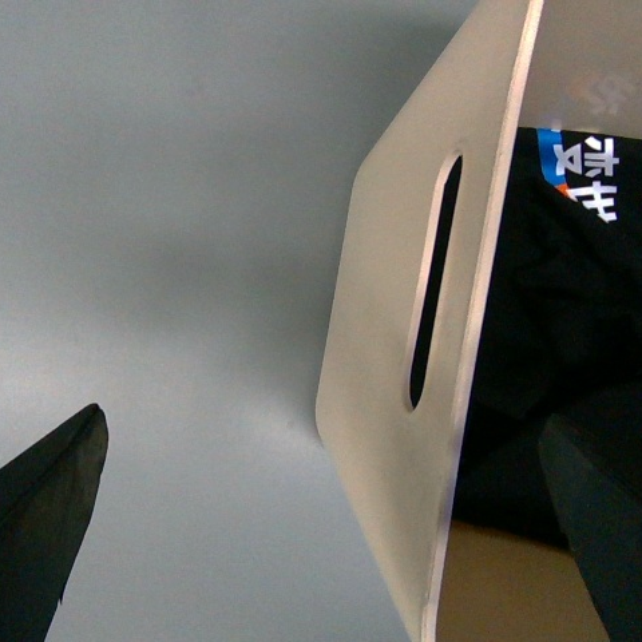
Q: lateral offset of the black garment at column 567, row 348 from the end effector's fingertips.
right 16.3 cm
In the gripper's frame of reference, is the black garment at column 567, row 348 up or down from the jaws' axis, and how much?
down 9.8 cm
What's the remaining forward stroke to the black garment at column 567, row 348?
18.3 cm
